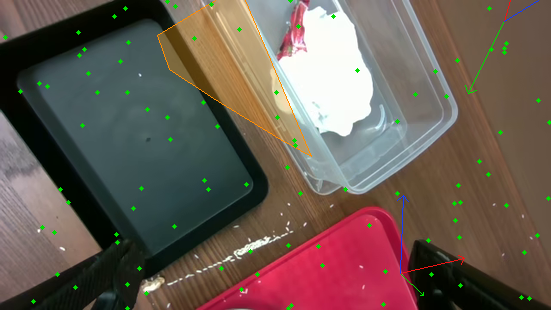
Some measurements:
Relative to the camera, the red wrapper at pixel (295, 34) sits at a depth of 36 centimeters.
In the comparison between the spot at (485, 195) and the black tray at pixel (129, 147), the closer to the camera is the black tray at pixel (129, 147).
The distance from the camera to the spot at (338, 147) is 40 centimeters.
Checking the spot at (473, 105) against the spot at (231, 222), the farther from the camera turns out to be the spot at (473, 105).
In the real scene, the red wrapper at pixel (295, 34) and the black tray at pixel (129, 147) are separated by 25 centimeters, point to point.
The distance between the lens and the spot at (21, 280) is 30 centimeters.
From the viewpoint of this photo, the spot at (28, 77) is 30 centimeters away.
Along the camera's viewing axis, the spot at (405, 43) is 35 centimeters out.
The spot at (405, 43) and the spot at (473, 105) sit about 24 centimeters from each other.
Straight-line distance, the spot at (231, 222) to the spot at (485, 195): 45 centimeters.
